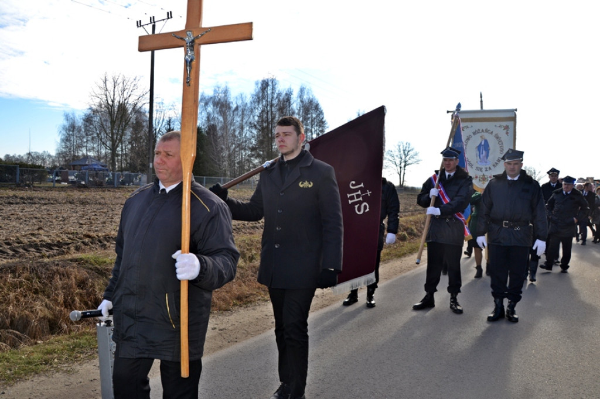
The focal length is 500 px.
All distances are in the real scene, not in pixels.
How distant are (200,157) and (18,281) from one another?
44.1m

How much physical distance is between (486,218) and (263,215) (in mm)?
3593

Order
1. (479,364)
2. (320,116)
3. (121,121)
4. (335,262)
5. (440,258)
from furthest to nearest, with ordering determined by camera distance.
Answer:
(320,116), (121,121), (440,258), (479,364), (335,262)

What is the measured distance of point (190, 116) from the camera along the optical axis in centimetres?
254

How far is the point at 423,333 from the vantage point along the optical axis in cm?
541

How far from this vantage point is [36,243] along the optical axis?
904 centimetres

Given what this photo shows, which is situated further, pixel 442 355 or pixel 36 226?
pixel 36 226

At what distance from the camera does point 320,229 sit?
363 cm

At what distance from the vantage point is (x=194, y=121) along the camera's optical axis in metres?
2.56

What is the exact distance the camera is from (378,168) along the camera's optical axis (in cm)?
531

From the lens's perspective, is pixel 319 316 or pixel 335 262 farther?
pixel 319 316

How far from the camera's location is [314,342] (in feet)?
16.8

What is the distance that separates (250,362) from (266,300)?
7.57 feet

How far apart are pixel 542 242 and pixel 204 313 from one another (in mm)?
4899

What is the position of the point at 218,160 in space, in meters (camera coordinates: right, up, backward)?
(-7.91, 3.86, -48.78)

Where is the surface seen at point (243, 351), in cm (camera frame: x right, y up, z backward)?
(-54, -145, -476)

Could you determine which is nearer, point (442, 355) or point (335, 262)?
point (335, 262)

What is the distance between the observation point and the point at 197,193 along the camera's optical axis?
9.02ft

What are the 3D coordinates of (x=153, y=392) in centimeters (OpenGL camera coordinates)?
(-112, -148, -383)

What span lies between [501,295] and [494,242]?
643 millimetres

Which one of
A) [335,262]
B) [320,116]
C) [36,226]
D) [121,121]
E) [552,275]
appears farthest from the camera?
[320,116]

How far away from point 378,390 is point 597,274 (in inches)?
302

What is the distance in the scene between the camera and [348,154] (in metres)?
5.17
